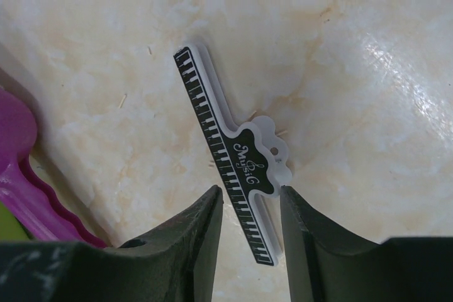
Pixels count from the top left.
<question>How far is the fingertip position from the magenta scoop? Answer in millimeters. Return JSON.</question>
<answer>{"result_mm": 165}</answer>
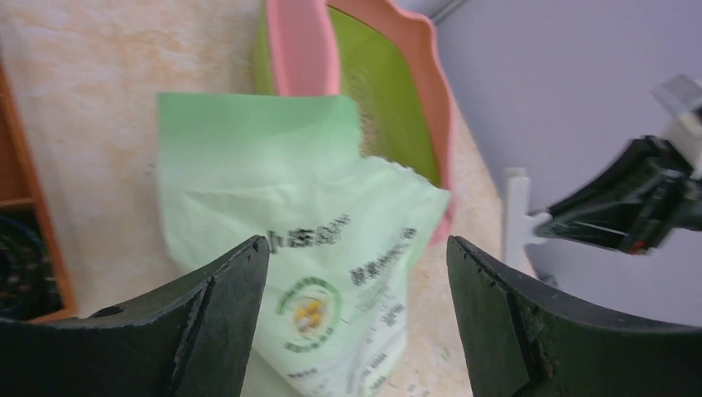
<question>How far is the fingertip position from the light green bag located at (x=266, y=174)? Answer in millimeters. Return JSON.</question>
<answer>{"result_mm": 68}</answer>
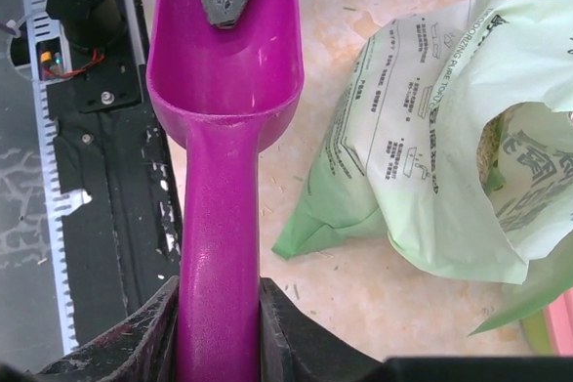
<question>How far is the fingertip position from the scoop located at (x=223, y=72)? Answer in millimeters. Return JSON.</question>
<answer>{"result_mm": 99}</answer>
